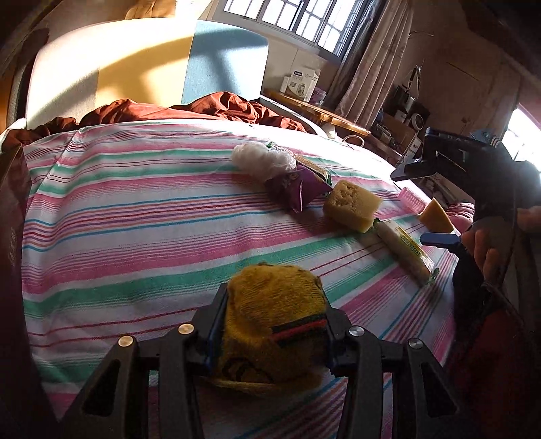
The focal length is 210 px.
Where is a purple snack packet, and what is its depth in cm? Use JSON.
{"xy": [296, 188], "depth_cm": 20.8}
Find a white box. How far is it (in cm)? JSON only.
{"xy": [303, 79], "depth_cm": 97.9}
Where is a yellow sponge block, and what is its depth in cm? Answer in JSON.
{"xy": [350, 205], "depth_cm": 21.3}
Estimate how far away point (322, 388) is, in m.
0.094
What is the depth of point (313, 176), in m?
0.215
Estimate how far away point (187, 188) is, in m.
0.187
